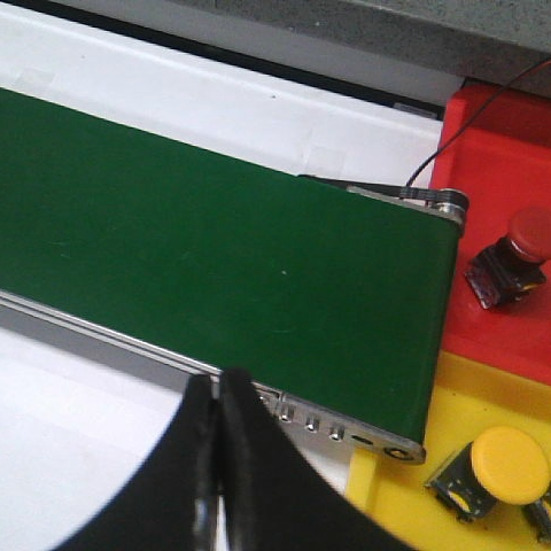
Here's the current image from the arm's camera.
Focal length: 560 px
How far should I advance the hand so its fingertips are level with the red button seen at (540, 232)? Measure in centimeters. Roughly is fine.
24
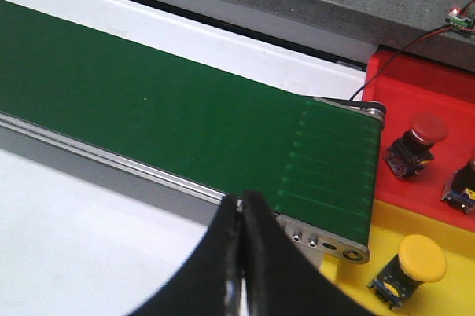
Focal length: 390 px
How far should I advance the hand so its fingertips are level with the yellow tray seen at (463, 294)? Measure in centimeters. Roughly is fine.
19
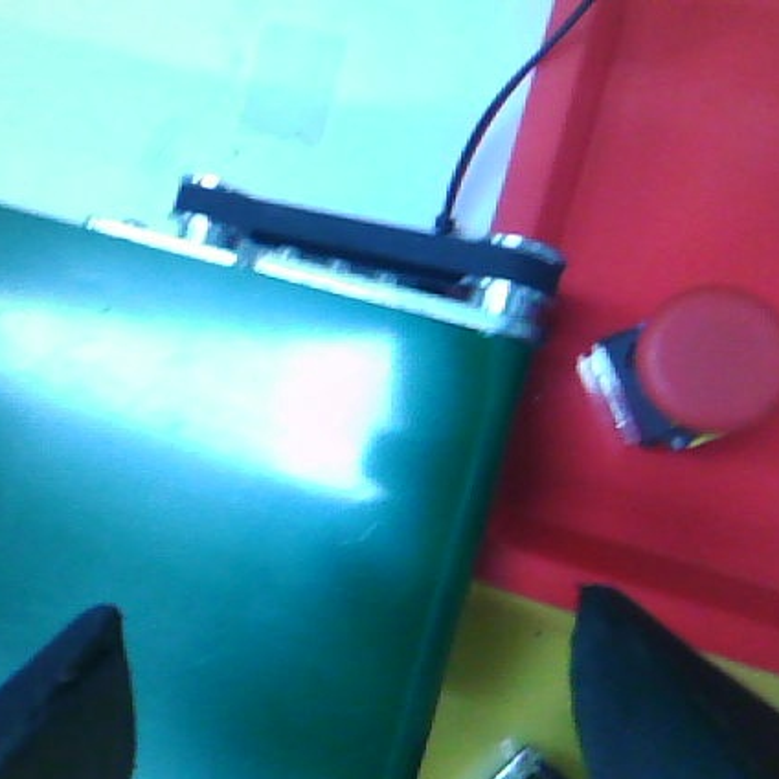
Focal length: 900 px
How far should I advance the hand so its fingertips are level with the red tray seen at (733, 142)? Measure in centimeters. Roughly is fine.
22
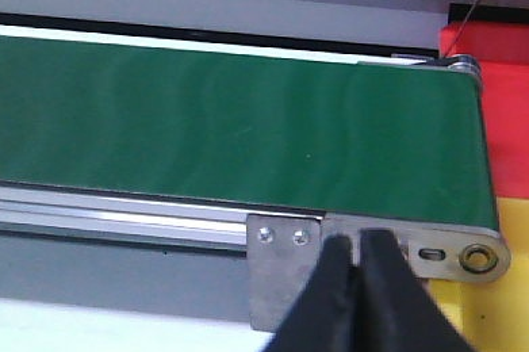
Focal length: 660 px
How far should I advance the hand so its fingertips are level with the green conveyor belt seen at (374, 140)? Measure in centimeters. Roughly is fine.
22
